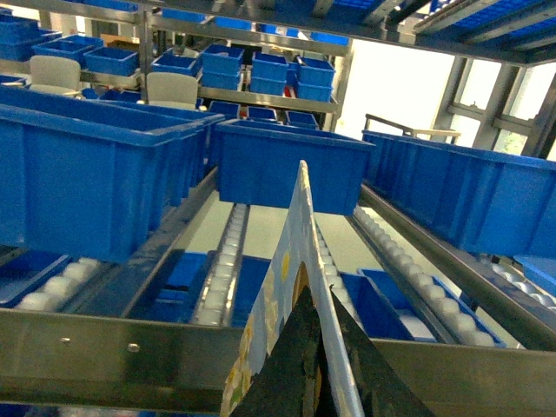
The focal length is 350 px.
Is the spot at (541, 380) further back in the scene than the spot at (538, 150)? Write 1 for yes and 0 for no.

0

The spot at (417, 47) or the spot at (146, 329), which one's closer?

The spot at (146, 329).

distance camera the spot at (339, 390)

About 7.1 cm.

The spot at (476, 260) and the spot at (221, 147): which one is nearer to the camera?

The spot at (476, 260).

